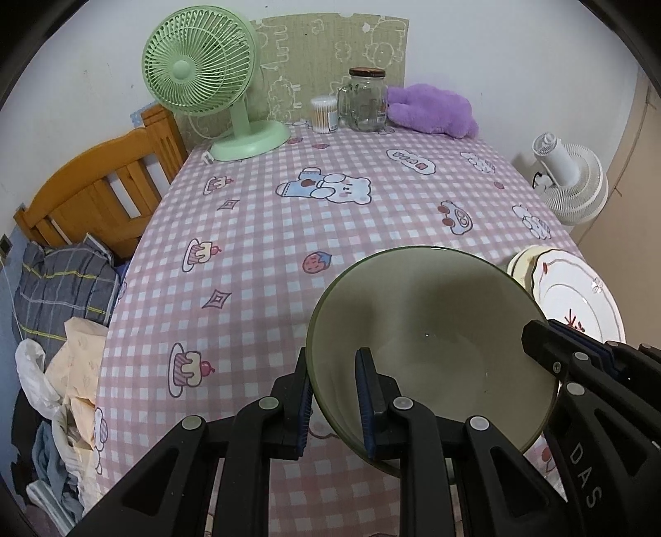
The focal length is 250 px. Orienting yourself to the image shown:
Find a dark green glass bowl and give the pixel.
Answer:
(430, 331)

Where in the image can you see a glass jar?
(366,99)

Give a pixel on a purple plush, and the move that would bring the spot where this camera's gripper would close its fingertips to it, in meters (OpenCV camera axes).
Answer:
(430, 110), offset (0.211, -0.422, 0.291)

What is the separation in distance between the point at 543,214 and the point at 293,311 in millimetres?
446

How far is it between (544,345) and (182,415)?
0.270 metres

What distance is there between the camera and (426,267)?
14.5 centimetres

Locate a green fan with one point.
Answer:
(198,66)

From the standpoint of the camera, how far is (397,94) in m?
0.436

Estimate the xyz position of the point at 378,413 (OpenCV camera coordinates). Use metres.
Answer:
(0.014, 0.040, 0.073)

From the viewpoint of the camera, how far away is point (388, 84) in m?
0.446

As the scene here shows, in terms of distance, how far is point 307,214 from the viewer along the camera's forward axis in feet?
1.014

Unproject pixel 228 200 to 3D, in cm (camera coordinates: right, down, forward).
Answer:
(-15.4, -13.0, 33.6)

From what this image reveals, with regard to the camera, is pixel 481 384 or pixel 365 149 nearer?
pixel 481 384

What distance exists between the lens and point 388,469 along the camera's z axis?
0.241ft

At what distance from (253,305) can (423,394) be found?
174mm

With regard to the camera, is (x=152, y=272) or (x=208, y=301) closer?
(x=208, y=301)

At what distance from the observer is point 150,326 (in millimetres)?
227

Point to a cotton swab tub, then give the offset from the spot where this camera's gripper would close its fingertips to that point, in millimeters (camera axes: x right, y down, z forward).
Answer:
(324,114), offset (-17, -384, 291)

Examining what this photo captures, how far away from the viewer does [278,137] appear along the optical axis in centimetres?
42.6

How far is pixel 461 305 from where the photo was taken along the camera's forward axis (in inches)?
5.65

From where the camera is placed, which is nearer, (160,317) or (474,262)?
(474,262)

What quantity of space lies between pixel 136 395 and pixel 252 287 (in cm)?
17.4
